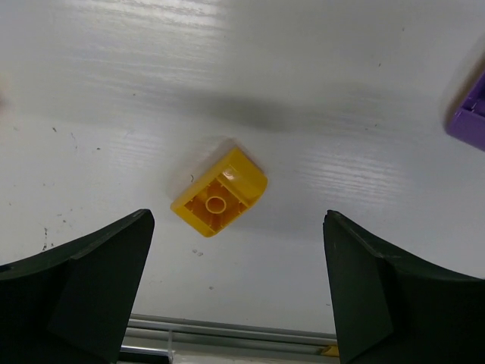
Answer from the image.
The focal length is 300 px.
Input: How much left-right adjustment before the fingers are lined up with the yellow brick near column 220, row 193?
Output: Left by 8 mm.
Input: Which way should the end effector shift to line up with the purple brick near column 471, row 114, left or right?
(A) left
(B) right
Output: (B) right
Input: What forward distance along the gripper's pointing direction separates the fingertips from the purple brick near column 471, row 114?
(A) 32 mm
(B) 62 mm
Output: (B) 62 mm
